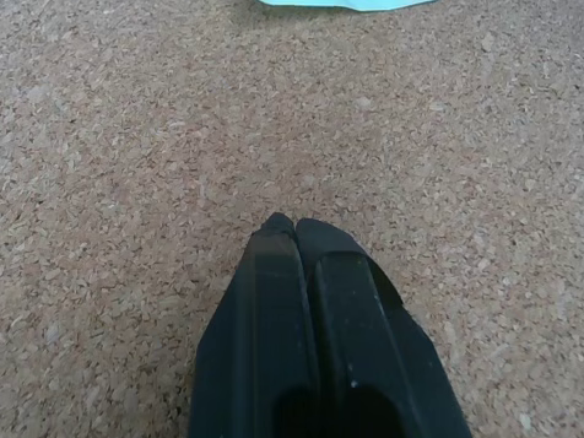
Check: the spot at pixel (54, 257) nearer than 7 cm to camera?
no
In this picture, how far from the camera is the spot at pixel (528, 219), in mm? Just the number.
114
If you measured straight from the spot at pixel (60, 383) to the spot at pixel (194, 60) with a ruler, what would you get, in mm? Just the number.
88
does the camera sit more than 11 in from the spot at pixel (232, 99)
no
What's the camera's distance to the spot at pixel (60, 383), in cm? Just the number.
8.8
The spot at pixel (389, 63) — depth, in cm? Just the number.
13.6
